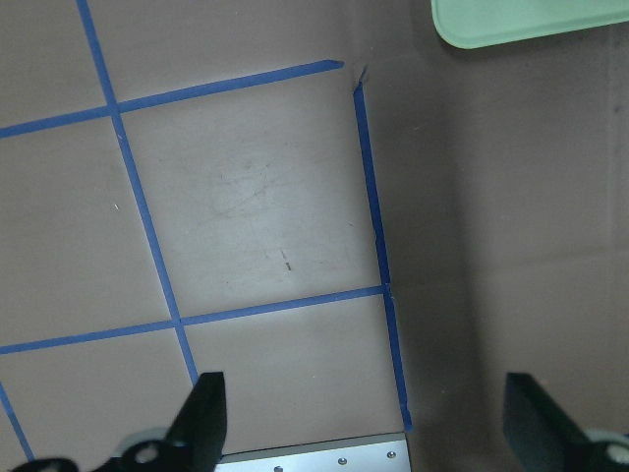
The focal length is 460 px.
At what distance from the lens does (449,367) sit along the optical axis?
1.766 feet

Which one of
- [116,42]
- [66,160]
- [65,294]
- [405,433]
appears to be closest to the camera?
[116,42]

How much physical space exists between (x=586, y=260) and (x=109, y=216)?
512mm

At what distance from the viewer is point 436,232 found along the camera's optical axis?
19.15 inches

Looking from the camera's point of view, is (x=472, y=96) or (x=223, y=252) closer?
(x=472, y=96)

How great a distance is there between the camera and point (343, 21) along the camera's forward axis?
0.42 meters

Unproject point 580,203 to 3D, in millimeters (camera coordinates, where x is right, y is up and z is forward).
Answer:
(266, 34, 474)

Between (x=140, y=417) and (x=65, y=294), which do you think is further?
(x=140, y=417)

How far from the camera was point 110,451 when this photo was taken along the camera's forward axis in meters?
0.59

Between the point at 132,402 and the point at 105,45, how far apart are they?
0.41 meters

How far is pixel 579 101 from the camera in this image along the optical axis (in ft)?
1.45

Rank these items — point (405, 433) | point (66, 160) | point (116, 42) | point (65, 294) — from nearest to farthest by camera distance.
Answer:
1. point (116, 42)
2. point (66, 160)
3. point (65, 294)
4. point (405, 433)

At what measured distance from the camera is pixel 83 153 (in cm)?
46.4

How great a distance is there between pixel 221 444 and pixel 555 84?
0.45 metres

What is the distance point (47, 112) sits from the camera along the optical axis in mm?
451

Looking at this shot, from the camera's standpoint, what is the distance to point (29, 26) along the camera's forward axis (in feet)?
1.40

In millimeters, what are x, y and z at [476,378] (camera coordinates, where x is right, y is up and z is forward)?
(181, -168, 543)

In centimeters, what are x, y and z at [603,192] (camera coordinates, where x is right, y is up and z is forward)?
(28.9, 4.5, 47.1)

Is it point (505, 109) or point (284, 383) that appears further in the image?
point (284, 383)

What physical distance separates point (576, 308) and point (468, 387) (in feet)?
0.50

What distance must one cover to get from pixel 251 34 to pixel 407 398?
43.7cm

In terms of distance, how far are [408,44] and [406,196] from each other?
0.14m

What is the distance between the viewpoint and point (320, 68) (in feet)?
1.43
